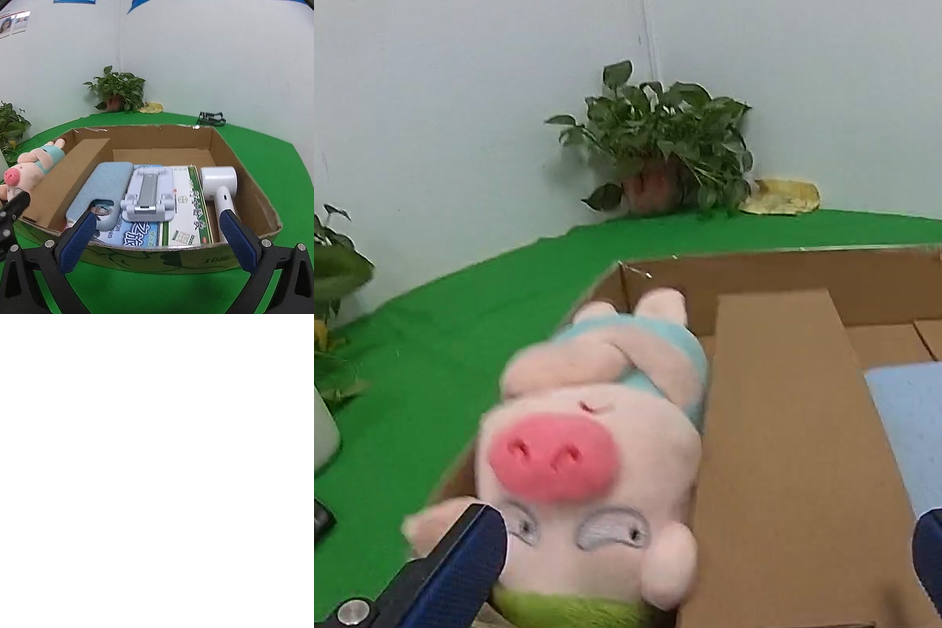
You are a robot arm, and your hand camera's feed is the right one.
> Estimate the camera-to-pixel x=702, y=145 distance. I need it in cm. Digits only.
107.1
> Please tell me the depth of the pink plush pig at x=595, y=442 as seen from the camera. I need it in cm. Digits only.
15.4
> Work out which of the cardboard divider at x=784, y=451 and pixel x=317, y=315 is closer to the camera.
cardboard divider at x=784, y=451
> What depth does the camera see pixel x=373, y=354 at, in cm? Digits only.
63.1
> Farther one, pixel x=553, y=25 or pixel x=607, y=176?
pixel x=607, y=176
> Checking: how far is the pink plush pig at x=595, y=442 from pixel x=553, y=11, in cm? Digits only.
122.1
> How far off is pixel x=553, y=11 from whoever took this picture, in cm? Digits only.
104.8
